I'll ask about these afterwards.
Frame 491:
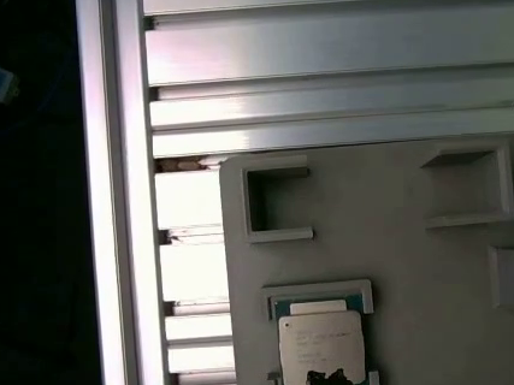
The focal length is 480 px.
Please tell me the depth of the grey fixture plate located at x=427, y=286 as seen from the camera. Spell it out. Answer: Ten inches.
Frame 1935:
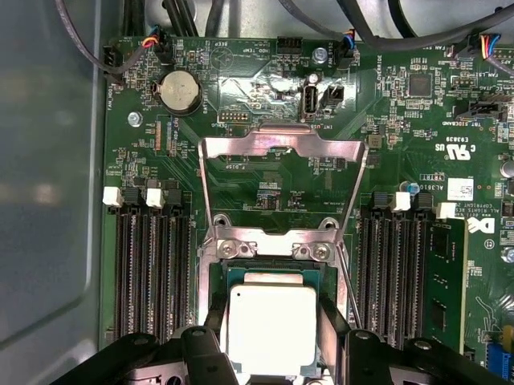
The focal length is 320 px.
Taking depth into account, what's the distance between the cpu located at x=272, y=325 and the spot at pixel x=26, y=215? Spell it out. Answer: Five inches.
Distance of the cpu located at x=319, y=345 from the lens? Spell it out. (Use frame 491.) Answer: Nine inches.
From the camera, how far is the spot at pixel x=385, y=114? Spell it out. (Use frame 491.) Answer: Ten inches.
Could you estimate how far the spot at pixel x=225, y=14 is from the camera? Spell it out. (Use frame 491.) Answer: Eleven inches.
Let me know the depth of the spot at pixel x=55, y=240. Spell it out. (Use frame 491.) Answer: Forty-five inches.
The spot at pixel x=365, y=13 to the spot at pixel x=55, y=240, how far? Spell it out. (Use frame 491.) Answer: Forty-one inches.
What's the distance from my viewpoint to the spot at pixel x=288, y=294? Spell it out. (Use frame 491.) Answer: Ten inches.
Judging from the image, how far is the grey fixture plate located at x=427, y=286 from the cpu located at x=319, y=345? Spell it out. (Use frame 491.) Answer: Three inches.
